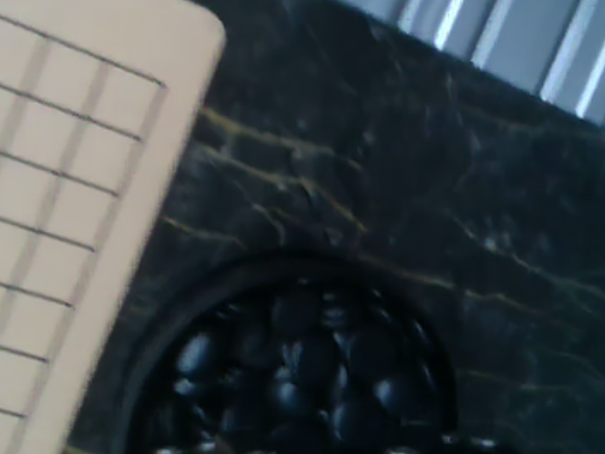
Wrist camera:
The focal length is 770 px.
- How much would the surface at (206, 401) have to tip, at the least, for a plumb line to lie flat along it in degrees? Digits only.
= 69
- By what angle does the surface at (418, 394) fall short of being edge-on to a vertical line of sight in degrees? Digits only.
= 68
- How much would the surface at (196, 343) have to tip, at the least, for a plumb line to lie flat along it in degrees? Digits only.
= 69
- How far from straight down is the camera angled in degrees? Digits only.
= 17
